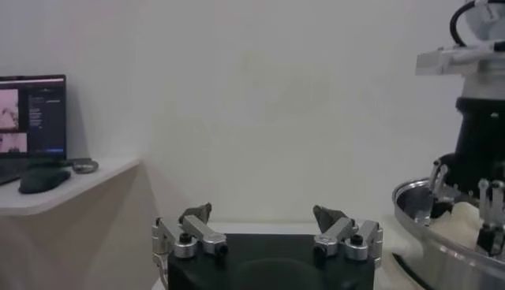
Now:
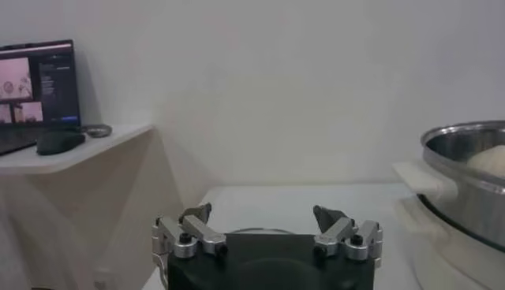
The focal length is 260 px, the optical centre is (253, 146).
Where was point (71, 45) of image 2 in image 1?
[63, 79]
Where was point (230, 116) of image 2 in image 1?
[217, 153]
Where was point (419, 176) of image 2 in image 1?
[390, 233]
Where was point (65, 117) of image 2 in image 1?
[50, 149]
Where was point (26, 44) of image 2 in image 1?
[17, 76]
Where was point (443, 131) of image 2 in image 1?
[412, 185]
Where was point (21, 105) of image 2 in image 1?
[6, 135]
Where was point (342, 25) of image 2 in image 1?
[324, 75]
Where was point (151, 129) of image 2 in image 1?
[138, 164]
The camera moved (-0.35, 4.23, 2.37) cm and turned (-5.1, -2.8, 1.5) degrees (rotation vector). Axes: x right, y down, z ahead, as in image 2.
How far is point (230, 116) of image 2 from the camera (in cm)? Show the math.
Match in image 1: (217, 153)
Lens distortion: small
With the camera's turn undone = (217, 153) rotated by (5.1, 2.8, -1.5) degrees = (230, 131)
Disparity in y = 131 - 116 = 15 px
Pixels from centre = 131 - 146 = -15 px
Depth = (focal length * move down - pixels from centre * move ahead) / disparity = (260 * 4.23 - (-15) * 2.37) / 15 = (1099.8 - (-35.55)) / 15 = 1135.35 / 15 = 75.7 cm
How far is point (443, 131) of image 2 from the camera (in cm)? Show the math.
Match in image 1: (412, 185)
Lens distortion: small
With the camera's turn undone = (412, 185) rotated by (5.1, 2.8, -1.5) degrees = (429, 158)
Disparity in y = 158 - 131 = 27 px
Pixels from centre = 158 - 146 = 12 px
Depth = (focal length * move down - pixels from centre * move ahead) / disparity = (260 * 4.23 - 12 * 2.37) / 27 = (1099.8 - 28.44) / 27 = 1071.36 / 27 = 39.7 cm
